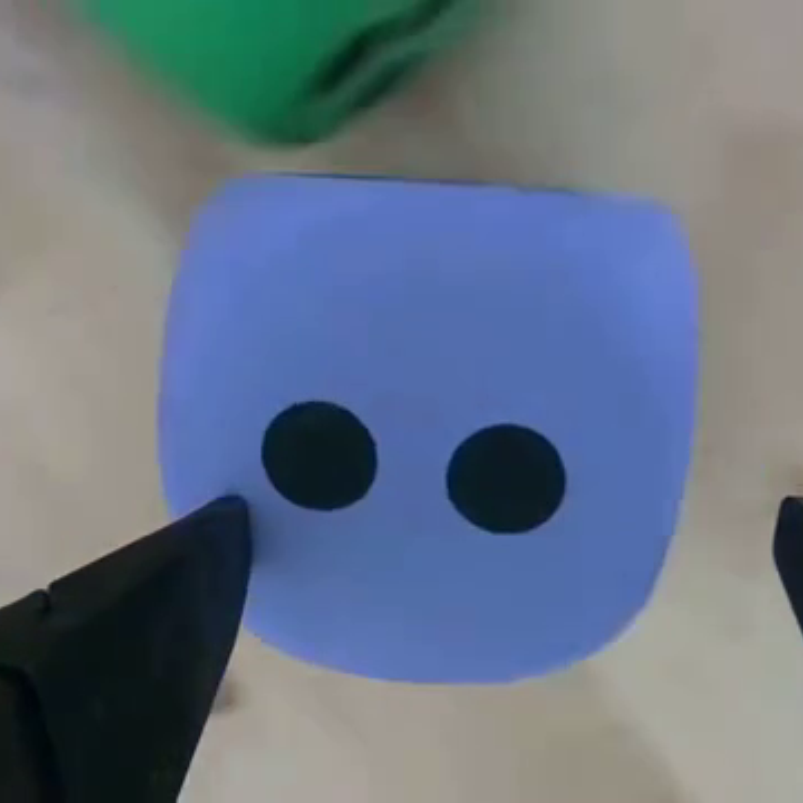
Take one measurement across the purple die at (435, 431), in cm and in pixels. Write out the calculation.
True size ≈ 7.8 cm
Endpoints: (158, 416), (691, 446)
Size in pixels = √((691 − 158)² + (446 − 416)²) = 534 px
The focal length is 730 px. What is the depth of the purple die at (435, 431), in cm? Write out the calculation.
Distance from the camera = focal length × true size / size in pixels = 730 × 7.8 / 534 = 10.7 cm
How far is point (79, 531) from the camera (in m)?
0.177
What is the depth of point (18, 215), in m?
0.155
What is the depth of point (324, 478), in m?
0.105
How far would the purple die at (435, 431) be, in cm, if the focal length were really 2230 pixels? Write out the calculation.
Distance from the camera = focal length × true size / size in pixels = 2230 × 7.8 / 534 = 32.6 cm
